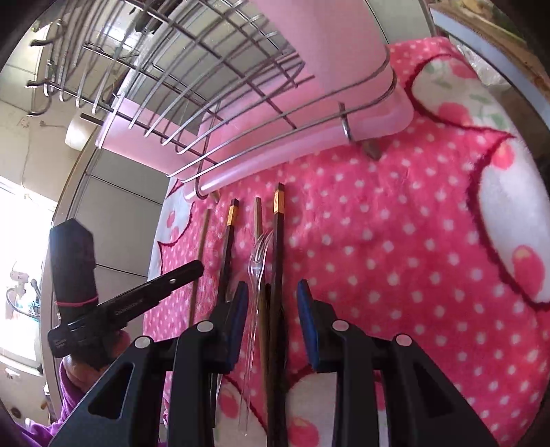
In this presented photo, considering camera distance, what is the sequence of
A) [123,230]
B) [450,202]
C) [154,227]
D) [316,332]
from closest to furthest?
[316,332] → [450,202] → [123,230] → [154,227]

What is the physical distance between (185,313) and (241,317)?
175 millimetres

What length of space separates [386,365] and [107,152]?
1.12 meters

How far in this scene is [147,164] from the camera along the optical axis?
0.21 meters

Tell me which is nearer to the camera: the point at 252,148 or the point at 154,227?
the point at 252,148

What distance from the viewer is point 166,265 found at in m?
0.30

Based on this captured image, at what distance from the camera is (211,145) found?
233 millimetres

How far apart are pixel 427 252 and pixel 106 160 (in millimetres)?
1091

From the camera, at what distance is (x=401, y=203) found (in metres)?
0.12

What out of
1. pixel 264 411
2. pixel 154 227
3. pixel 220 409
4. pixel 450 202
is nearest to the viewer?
pixel 450 202

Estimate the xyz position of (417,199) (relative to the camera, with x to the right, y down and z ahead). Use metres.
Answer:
(0.095, -0.023, 0.116)

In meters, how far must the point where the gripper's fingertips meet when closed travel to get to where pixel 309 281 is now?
0.03

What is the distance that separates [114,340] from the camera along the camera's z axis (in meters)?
0.13

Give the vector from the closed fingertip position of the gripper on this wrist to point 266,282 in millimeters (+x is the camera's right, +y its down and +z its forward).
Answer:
(-8, 4, 45)

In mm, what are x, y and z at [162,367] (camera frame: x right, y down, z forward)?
(-45, 53, 64)

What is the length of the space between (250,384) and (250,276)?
10.0cm

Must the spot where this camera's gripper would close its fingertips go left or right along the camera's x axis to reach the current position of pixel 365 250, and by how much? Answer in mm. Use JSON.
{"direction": "right", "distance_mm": 59}

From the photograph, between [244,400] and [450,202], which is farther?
[244,400]

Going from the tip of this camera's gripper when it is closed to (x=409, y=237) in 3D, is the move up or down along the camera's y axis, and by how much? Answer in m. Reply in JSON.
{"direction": "up", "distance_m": 0.035}

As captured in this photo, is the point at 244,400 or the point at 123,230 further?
the point at 123,230

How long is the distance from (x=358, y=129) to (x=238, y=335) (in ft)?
0.47

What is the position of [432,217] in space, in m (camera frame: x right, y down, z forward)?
(0.100, -0.011, 0.107)

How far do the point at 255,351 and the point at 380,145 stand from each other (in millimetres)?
197

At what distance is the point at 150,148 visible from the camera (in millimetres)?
184

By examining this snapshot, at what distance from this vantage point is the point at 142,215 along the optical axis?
0.82 m

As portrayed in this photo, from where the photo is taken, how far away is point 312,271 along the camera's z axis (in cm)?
15.3

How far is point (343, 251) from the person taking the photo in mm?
142
